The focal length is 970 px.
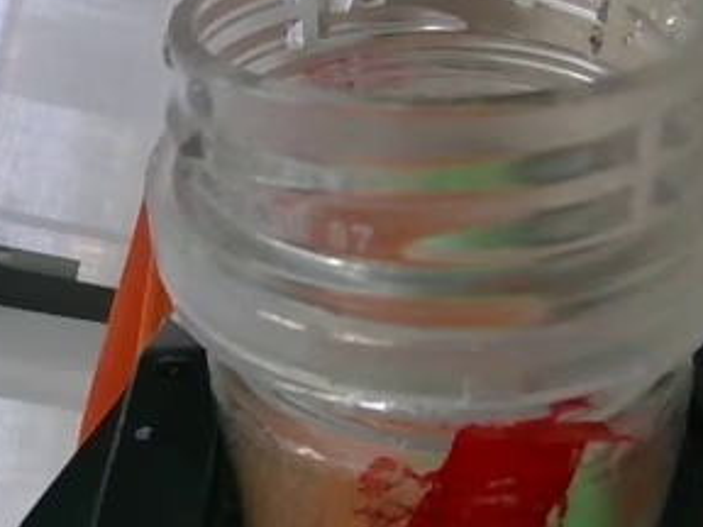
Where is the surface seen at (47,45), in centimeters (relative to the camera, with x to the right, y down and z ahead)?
(-25.3, -18.2, 78.7)

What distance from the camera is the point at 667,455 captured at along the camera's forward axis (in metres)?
0.07

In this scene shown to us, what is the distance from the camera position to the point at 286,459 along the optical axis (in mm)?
64

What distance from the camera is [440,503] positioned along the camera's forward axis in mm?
62

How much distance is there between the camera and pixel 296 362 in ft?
0.20

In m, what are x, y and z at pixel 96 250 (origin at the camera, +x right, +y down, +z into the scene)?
(-0.203, -0.011, 0.763)

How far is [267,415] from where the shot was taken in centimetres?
6.4

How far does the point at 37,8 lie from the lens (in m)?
0.79

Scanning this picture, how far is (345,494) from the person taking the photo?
6.3 centimetres

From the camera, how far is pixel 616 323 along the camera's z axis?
6.1 cm

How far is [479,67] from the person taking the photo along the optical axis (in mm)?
81

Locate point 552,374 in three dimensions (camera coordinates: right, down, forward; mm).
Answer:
(12, 7, 60)
